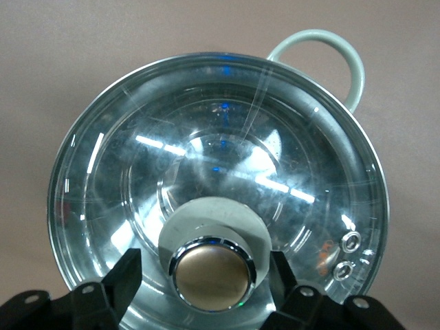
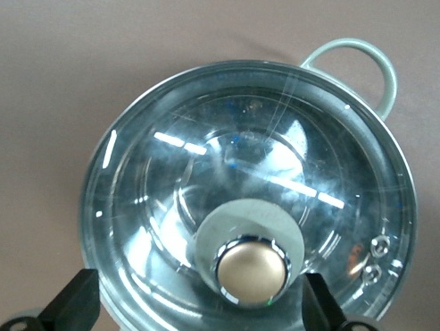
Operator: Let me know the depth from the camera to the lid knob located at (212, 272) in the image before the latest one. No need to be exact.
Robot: 5 inches
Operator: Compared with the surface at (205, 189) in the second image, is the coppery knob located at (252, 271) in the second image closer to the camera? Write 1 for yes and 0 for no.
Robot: 1
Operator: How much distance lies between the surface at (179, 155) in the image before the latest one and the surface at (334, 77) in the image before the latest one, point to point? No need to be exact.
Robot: 8 inches
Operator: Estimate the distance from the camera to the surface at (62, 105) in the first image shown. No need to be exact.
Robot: 12 inches
